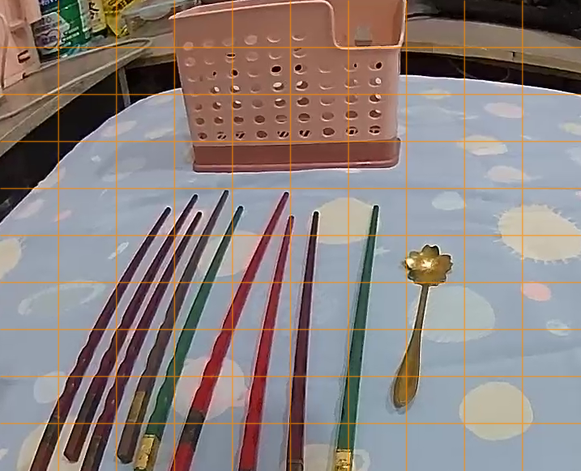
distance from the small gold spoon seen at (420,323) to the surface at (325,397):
71 millimeters.
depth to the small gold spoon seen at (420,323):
267 millimeters.
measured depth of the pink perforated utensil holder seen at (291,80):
392 millimeters.
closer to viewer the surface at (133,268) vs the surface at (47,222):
The surface at (133,268).
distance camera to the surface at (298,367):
250 millimeters.
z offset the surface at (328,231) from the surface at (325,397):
114 millimeters.
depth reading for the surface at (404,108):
533 millimeters.
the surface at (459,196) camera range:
367 millimeters.
